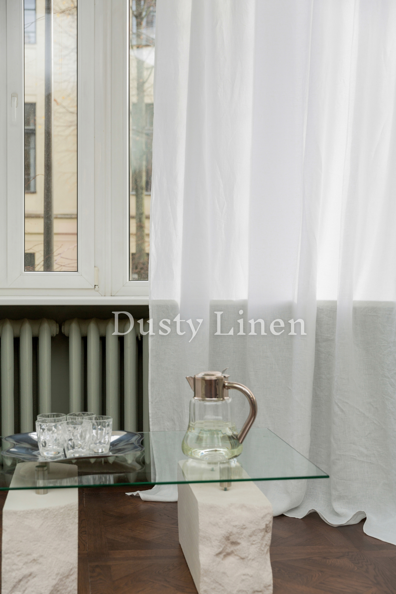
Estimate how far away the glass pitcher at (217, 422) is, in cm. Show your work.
Opposite edges: (219, 371), (219, 461)
True span ≈ 21.3 cm
Span in the image = 461 - 371 = 90 px
Focal length ≈ 490 px
Depth = focal length * true span / span in the image = 490 * 21.3 / 90 = 116.0 cm
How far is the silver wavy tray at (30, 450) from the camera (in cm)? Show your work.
Opposite edges: (2, 445), (143, 446)
True span ≈ 36.8 cm
Span in the image = sqrt((143 - 2)^2 + (446 - 445)^2) = 141 px
Depth = focal length * true span / span in the image = 490 * 36.8 / 141 = 127.9 cm
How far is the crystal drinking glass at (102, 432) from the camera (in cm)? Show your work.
Opposite edges: (103, 415), (99, 453)
True span ≈ 9.6 cm
Span in the image = sqrt((103 - 99)^2 + (453 - 415)^2) = 38 px
Depth = focal length * true span / span in the image = 490 * 9.6 / 38 = 123.8 cm
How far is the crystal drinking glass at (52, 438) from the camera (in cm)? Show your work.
Opposite edges: (50, 413), (50, 458)
True span ≈ 11.0 cm
Span in the image = 458 - 413 = 45 px
Depth = focal length * true span / span in the image = 490 * 11.0 / 45 = 119.8 cm
